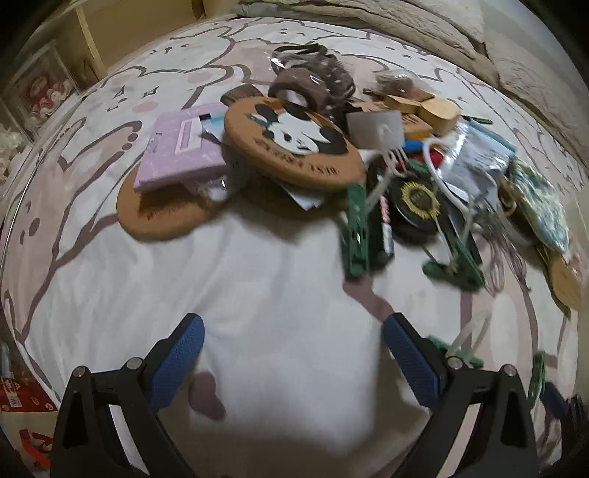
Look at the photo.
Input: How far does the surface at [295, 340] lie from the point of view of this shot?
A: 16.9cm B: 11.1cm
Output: B
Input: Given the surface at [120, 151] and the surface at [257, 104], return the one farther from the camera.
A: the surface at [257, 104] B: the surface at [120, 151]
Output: B
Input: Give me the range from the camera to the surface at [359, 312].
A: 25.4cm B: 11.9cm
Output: B
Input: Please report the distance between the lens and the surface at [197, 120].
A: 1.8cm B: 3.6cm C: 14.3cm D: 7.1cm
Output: C
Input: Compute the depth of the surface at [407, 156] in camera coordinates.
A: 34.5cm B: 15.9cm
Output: B
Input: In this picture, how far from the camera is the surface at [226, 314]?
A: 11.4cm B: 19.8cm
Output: A
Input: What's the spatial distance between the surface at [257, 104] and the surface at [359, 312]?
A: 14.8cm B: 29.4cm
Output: A
